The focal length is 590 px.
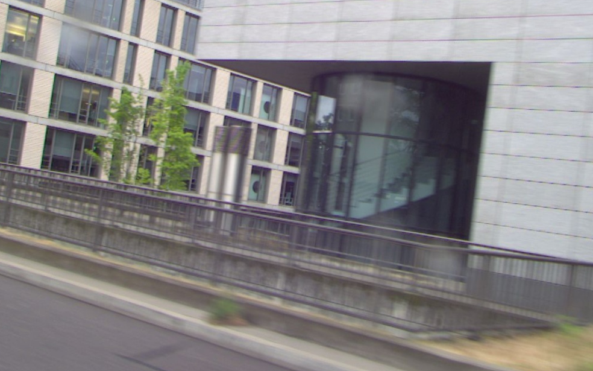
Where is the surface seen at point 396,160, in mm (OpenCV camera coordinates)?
(2889, -711, 17606)

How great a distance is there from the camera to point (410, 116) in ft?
58.0

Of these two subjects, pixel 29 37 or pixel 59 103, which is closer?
pixel 59 103

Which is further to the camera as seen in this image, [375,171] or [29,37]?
[29,37]

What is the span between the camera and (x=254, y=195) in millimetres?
55453

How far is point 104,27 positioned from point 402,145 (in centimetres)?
3341

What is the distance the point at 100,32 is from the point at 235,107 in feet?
48.0

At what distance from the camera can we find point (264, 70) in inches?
715

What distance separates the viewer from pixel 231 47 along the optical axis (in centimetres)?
1726

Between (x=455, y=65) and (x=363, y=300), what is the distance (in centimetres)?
668

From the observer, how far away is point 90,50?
43275mm

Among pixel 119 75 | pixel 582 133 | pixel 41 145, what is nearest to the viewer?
pixel 582 133

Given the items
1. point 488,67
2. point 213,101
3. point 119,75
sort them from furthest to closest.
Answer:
point 213,101 > point 119,75 > point 488,67

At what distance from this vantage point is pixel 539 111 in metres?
13.4

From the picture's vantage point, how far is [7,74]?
3977cm

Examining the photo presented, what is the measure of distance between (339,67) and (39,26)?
32.0m

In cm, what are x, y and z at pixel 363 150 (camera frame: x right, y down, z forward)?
(198, -101, 1798)

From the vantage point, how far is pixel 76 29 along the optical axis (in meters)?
43.2

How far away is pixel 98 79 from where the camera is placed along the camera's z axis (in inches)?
1706

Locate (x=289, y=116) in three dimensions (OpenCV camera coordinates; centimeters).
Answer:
(-69, -626, 5612)

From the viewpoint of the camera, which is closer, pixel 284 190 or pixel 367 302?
pixel 367 302

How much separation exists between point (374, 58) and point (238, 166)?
26.6ft

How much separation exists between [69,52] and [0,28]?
5167mm
